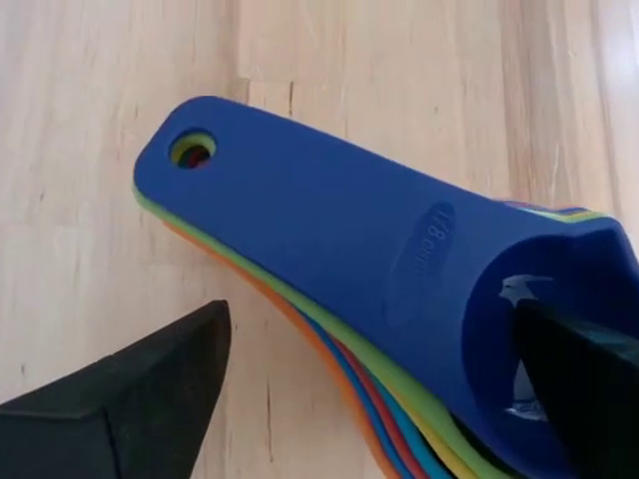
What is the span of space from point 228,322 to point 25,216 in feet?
0.296

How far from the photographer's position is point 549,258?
0.288ft

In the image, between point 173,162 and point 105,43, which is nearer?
point 173,162

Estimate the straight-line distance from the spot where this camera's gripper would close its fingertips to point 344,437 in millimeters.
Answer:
60

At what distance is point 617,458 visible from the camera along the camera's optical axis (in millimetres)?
72

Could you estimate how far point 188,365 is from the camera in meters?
0.080

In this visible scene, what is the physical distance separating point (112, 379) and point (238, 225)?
0.034 metres

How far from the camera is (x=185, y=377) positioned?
0.080 meters

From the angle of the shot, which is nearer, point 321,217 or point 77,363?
point 321,217

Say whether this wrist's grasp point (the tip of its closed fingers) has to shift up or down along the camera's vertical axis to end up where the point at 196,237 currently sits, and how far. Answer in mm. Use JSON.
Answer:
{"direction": "up", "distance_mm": 20}

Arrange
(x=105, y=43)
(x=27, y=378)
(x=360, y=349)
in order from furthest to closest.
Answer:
(x=105, y=43) > (x=27, y=378) > (x=360, y=349)

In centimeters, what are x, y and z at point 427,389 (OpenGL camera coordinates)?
(2.0, -2.7, -7.7)

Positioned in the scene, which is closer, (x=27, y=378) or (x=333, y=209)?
(x=333, y=209)

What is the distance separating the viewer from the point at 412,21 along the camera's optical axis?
17.6cm

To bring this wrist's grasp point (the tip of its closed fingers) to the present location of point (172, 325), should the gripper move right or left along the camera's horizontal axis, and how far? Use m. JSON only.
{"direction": "left", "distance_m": 0.045}

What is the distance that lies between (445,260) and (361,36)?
0.125 meters

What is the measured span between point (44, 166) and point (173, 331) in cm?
9.8

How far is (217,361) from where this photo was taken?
0.094 metres

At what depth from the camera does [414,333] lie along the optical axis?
78mm

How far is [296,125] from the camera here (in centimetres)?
9.1

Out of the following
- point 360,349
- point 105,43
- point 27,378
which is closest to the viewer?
point 360,349

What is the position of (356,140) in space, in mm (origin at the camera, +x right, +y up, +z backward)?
(14, 38, -164)

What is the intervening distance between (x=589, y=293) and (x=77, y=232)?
5.89 inches

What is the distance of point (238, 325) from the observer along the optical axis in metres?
0.146

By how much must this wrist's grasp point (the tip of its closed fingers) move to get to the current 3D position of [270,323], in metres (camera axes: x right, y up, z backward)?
(-0.031, -0.010, -0.039)

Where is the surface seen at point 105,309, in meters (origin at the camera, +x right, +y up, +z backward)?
(-0.069, -0.023, -0.142)
